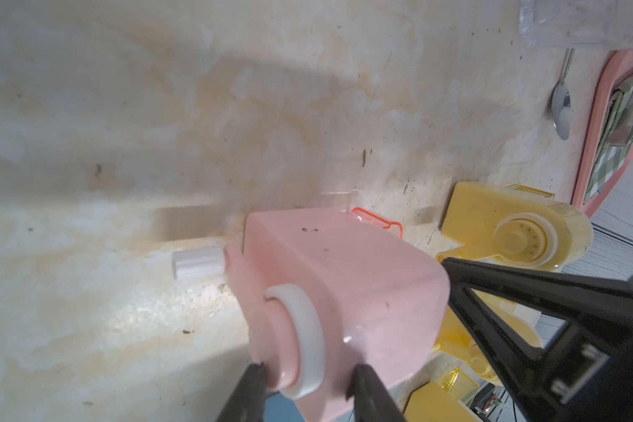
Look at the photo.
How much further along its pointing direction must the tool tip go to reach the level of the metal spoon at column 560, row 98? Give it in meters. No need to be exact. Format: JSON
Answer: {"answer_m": 0.24}
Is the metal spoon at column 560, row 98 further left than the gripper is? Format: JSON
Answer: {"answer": false}
